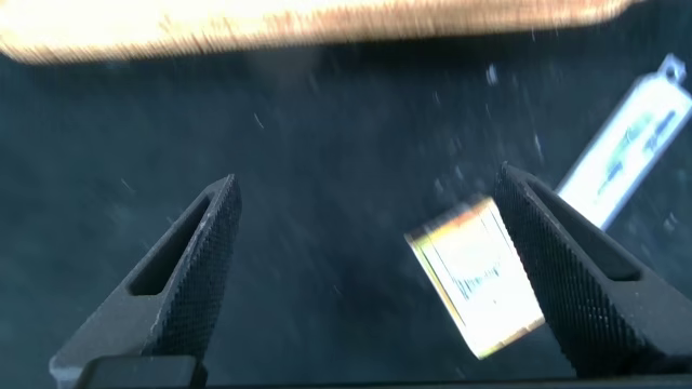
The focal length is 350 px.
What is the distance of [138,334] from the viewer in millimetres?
63

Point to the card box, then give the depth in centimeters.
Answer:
[476, 276], 23.5 centimeters

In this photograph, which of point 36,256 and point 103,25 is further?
point 36,256

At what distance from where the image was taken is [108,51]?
8.13 inches

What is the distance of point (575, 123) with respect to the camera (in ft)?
0.775

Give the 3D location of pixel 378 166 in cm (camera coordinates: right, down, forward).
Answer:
(2.6, -1.7, 23.3)

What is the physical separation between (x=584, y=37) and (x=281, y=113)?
20.2 cm

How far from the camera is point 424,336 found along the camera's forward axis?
0.852 feet

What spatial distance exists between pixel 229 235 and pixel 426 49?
0.582 ft

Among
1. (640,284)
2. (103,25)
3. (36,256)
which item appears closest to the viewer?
(640,284)

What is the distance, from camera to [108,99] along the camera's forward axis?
21.2 cm

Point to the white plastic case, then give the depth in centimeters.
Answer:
[627,141], 23.8 centimeters

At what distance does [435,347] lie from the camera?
0.262 m

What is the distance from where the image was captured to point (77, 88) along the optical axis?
209 mm

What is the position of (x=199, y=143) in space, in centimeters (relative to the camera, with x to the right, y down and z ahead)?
(-8.8, -3.2, 22.1)

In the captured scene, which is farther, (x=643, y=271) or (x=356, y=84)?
(x=356, y=84)

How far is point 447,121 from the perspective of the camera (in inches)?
9.05

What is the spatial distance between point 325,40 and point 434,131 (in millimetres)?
90

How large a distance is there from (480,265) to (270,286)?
0.472 feet
